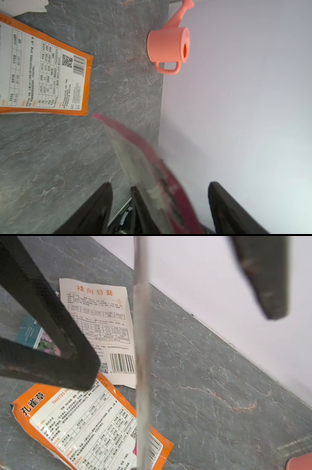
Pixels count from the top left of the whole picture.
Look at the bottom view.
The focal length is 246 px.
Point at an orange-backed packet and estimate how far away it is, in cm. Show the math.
Pixel: (93, 441)
Edges: (62, 460), (124, 397)
Size in the image = √((124 - 62)² + (460 - 397)²) = 88 px
True size ≈ 10.2 cm
Distance = focal length × true size / size in the image = 246 × 10.2 / 88 = 28.5 cm
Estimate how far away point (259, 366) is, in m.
0.542
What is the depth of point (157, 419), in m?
0.339
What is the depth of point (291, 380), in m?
0.537
